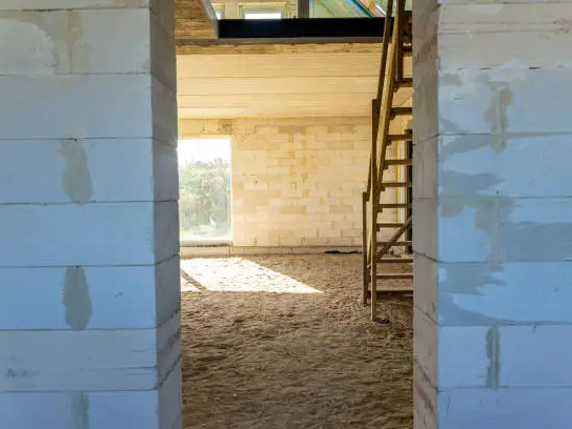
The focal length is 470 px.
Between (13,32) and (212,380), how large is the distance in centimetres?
258

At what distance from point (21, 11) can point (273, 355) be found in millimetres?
3046

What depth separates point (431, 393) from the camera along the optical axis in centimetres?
183

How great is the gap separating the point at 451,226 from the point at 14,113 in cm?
168

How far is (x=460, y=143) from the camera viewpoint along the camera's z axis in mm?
1712

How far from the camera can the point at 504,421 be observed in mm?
1774

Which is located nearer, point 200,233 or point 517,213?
point 517,213

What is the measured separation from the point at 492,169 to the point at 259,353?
2.82 m

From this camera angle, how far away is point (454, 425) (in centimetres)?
177

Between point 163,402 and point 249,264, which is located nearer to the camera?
point 163,402

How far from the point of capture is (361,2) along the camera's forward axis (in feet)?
15.3

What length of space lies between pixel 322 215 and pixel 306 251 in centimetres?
87

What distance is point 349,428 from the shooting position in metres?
2.72

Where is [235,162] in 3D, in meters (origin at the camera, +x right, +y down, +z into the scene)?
(-1.09, -1.12, 10.09)

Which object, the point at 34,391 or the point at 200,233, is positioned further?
the point at 200,233

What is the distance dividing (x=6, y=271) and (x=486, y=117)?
1.88 meters

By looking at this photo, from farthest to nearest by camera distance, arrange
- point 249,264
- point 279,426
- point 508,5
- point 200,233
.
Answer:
point 200,233
point 249,264
point 279,426
point 508,5

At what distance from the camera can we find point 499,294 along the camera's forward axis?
1.74 meters

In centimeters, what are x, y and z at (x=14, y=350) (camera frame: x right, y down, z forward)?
(-103, 52, 180)

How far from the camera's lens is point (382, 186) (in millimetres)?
4967

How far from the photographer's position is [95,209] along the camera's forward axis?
5.76ft

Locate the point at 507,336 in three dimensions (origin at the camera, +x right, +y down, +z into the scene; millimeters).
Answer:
(835, 462, 1753)

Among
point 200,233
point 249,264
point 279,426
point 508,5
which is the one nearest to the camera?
point 508,5
